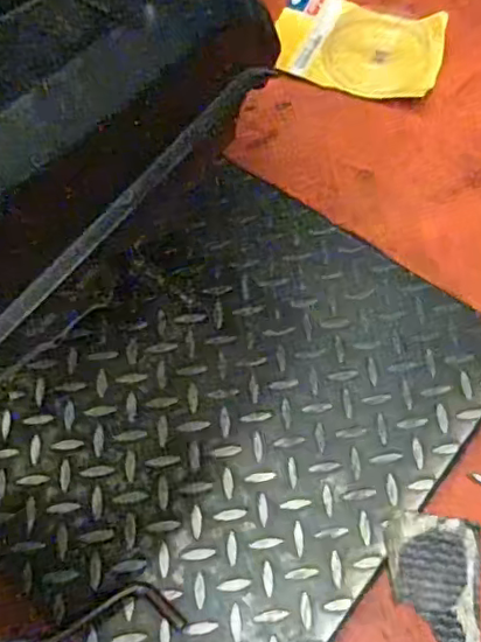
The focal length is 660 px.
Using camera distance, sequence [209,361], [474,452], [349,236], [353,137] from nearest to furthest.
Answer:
[474,452], [209,361], [349,236], [353,137]

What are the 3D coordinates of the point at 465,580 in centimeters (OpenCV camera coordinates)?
(20.2, 23.4, 57.6)

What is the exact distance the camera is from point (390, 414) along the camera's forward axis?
0.65 m

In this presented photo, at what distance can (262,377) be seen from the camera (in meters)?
0.68

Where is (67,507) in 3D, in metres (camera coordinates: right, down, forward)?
(-0.163, 0.178, 0.627)

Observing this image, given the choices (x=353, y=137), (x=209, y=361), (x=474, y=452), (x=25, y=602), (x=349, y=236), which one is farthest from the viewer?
(x=353, y=137)

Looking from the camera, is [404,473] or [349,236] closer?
[404,473]

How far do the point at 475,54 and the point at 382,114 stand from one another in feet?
0.56

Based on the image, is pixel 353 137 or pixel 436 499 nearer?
pixel 436 499

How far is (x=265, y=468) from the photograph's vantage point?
63.1 centimetres

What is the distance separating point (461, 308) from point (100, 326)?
393 mm

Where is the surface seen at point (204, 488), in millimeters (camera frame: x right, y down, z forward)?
(-33, 161, 625)

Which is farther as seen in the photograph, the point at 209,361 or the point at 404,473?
the point at 209,361

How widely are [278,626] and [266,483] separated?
4.93 inches

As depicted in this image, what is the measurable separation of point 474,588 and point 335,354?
0.850ft

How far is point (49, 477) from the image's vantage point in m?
0.64

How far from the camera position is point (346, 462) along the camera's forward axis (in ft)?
2.07

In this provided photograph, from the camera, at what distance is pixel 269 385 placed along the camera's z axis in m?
0.68

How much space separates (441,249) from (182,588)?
46.3 cm

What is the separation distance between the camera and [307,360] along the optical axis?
68.8 cm

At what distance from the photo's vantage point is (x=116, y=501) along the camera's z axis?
627 millimetres

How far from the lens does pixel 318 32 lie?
36.40 inches

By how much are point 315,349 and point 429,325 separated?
127 mm
